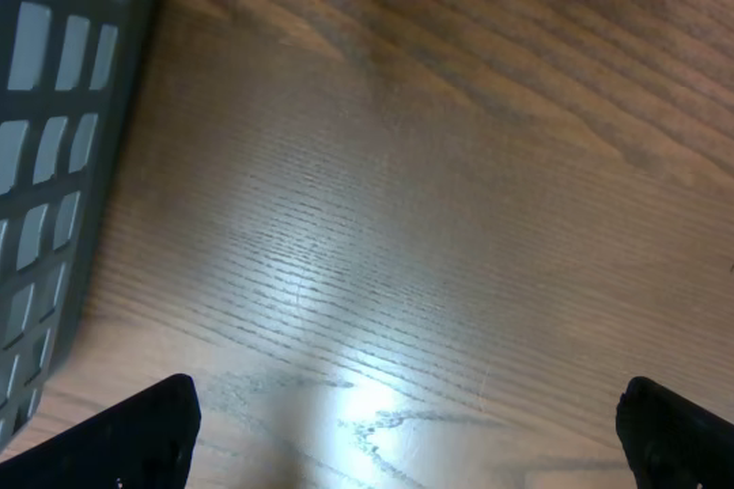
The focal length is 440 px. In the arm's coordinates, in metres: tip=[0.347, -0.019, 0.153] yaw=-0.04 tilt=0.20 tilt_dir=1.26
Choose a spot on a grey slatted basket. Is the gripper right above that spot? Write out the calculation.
Grey slatted basket: pixel (53, 48)
Spot straight below the gripper: (388, 230)
Offset right in the image ≈ -0.111 m
Offset up in the image ≈ 0.082 m
Image right, in the arm's axes = (cos(yaw), sin(yaw)) = (cos(-0.04), sin(-0.04)) = (0.999, -0.040)
Image up, in the arm's axes = (-sin(yaw), cos(yaw)) = (0.040, 0.999)
Move = offset right × image right + offset up × image up = -0.111 × (0.999, -0.040) + 0.082 × (0.040, 0.999) = (-0.108, 0.086) m
Goal = tip + move = (0.347, -0.019) + (-0.108, 0.086) = (0.239, 0.067) m
Length of the move = √((-0.108)² + 0.086²) = 0.138 m
Lined up (within 0.02 m)? 0.138 ≥ 0.02, so no
